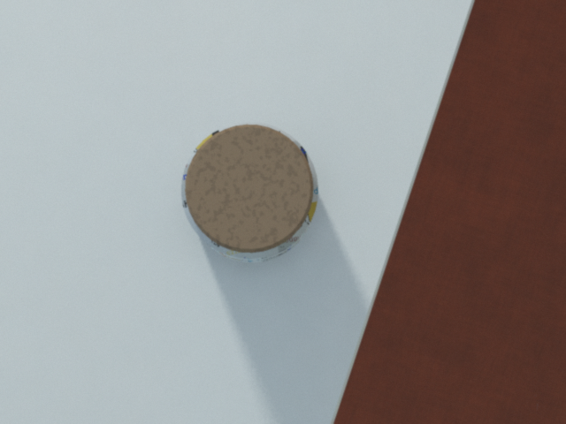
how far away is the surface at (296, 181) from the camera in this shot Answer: I'd say 40.4 inches.
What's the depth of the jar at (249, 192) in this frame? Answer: Depth: 40.4 inches.
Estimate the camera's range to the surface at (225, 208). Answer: It's roughly 40.4 inches from the lens.
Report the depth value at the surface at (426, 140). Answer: I'd estimate 45.0 inches.
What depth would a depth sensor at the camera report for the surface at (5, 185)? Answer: Somewhere near 44.9 inches.
